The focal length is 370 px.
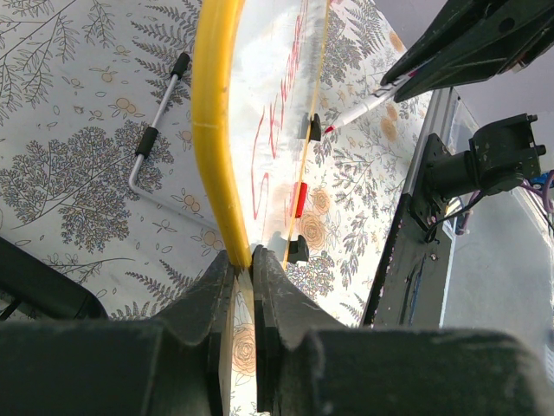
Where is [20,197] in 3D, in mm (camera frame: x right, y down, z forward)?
(-168, -7, 231)

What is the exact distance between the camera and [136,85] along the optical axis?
312 millimetres

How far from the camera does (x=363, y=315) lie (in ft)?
1.39

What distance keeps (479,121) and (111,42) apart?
31.58 inches

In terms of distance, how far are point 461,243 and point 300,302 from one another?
2.023 ft

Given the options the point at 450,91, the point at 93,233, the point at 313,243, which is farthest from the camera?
the point at 450,91

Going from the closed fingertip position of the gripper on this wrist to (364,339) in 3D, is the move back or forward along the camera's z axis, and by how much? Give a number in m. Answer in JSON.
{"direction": "back", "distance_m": 0.115}

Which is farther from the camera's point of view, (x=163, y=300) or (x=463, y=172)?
(x=463, y=172)

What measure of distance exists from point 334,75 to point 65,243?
41.1cm

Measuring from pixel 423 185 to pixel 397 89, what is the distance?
32.9 cm

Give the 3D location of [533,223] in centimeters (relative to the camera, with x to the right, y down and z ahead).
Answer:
(60.1, 3.6, 90.5)

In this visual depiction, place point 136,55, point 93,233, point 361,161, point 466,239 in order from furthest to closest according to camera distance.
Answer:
point 466,239 → point 361,161 → point 136,55 → point 93,233

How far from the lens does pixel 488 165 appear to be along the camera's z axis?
50.9cm

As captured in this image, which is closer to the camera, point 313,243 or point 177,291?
point 177,291

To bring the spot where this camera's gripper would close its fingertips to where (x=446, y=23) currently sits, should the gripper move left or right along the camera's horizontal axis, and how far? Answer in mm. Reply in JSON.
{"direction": "right", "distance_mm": 124}

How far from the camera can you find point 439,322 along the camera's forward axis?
0.51m

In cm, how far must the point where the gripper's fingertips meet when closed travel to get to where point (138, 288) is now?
15.0

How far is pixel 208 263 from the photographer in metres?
0.31

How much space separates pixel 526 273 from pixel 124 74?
83.4cm

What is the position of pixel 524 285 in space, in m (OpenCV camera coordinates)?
(0.486, 0.153, 0.757)

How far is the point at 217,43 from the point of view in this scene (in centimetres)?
6.8

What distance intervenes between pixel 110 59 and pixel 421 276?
1.481 feet

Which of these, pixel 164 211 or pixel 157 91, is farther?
pixel 157 91

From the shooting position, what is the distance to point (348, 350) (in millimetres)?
33

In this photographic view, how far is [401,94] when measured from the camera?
280 mm

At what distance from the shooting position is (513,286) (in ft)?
2.37

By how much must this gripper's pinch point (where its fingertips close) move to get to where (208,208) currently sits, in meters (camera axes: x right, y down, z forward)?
(-0.049, -0.020, 0.173)
